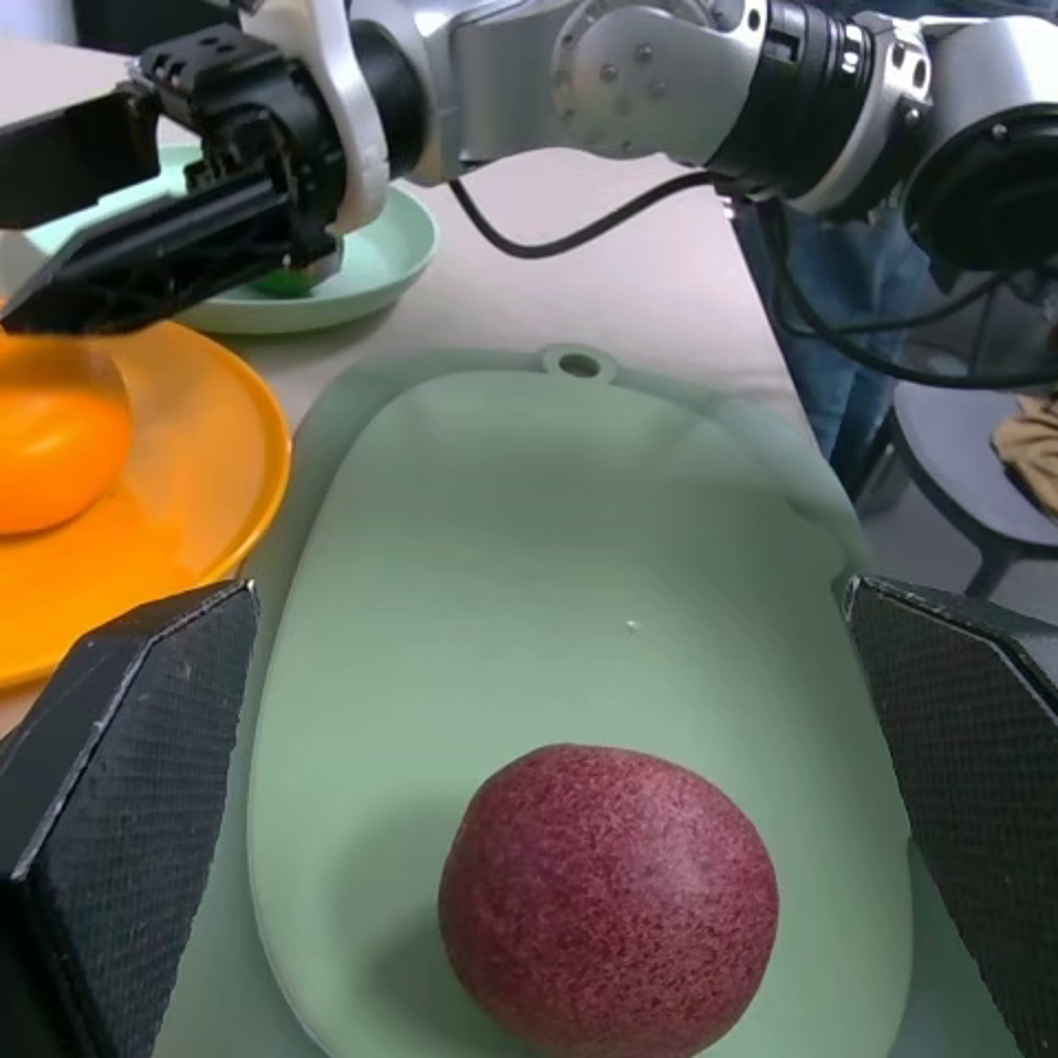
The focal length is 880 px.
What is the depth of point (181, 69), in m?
0.243
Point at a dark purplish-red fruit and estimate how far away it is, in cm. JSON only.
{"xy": [611, 898], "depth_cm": 14.9}
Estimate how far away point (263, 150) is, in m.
0.240
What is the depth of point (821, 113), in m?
0.266
